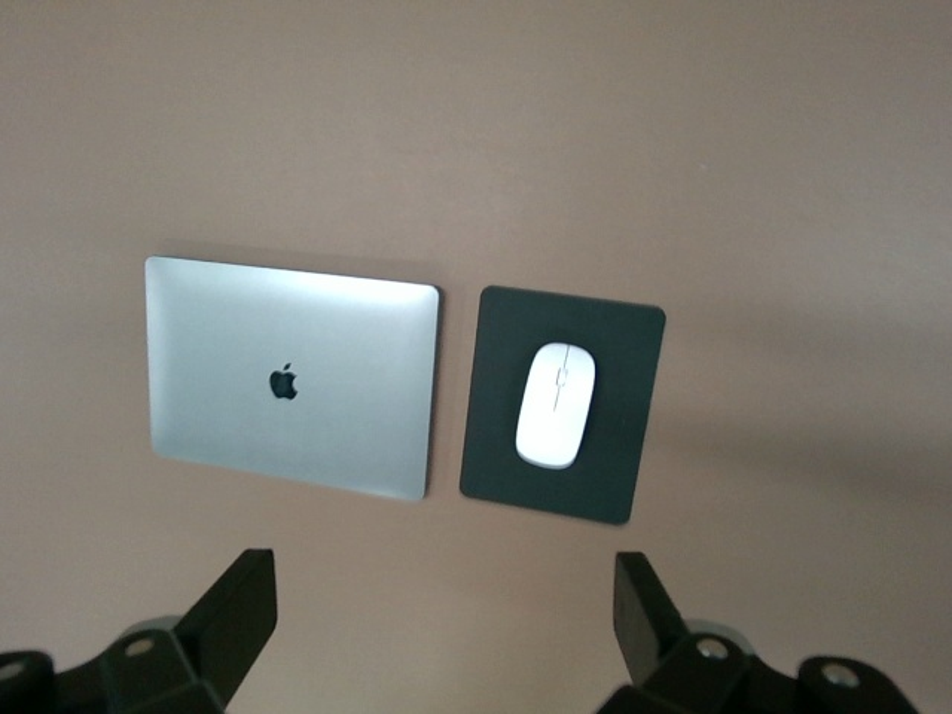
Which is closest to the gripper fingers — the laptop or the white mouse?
the white mouse
